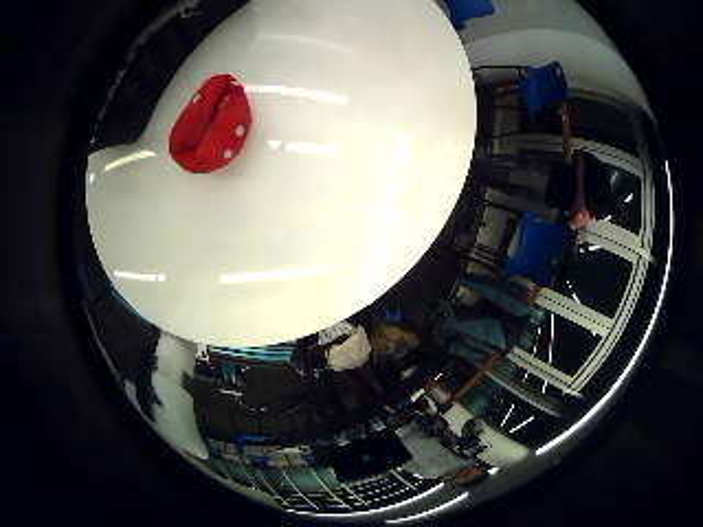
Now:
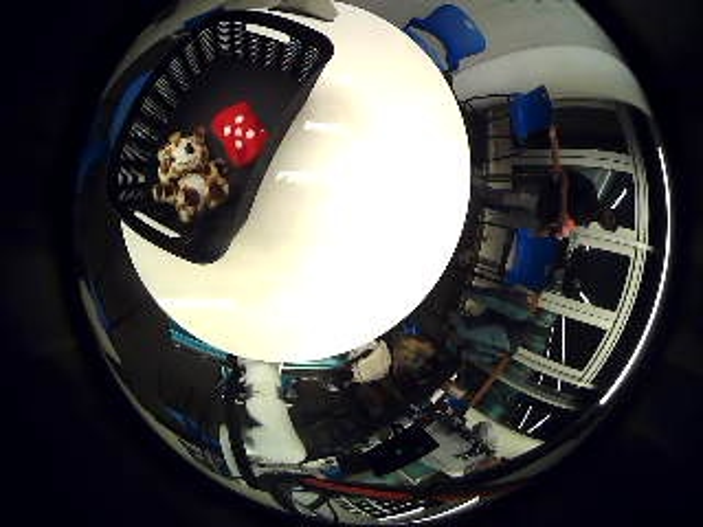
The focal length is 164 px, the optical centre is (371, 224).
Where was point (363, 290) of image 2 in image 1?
[288, 250]
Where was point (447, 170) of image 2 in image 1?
[443, 91]
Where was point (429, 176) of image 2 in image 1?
[414, 88]
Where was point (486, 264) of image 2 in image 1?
[483, 251]
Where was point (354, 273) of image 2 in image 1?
[269, 214]
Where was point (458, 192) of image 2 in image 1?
[459, 127]
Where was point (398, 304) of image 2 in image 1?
[357, 281]
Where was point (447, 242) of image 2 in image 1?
[441, 195]
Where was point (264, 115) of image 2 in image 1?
out of view
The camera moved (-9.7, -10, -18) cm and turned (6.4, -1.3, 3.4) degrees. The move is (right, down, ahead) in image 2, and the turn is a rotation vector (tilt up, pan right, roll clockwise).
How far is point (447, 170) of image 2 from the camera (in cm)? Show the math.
Same point in image 1: (443, 91)
Lens distortion: too large to triangulate
Depth by eye ≈ 50.1 cm
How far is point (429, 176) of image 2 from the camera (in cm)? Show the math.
Same point in image 1: (414, 88)
Lens distortion: too large to triangulate
Depth by eye ≈ 46.5 cm
